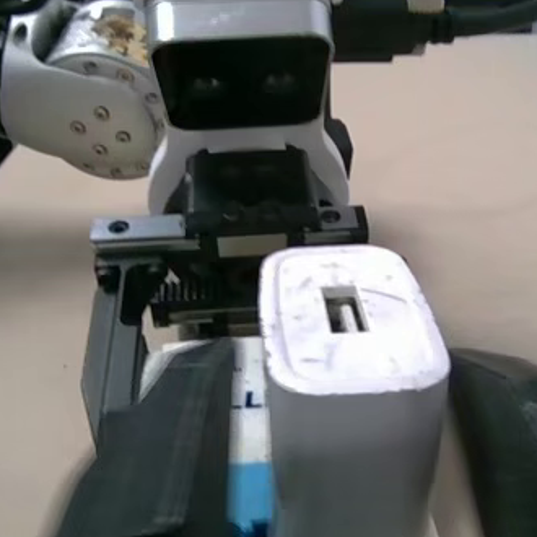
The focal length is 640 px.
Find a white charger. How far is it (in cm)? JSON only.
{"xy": [357, 362], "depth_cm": 8.3}
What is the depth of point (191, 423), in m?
0.077
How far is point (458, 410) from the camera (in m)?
0.088
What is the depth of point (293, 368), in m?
0.083
